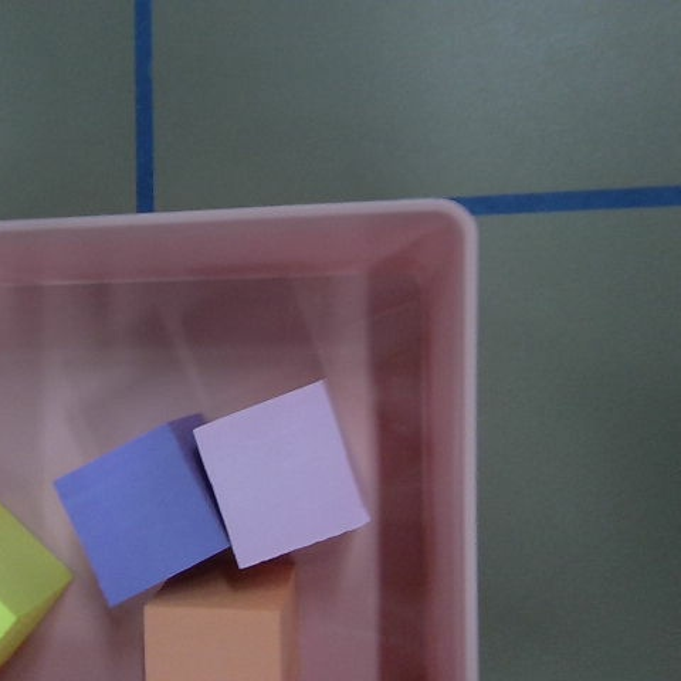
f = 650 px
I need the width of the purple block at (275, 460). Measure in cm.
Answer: approximately 6.0 cm
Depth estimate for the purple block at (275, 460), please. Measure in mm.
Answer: approximately 285 mm
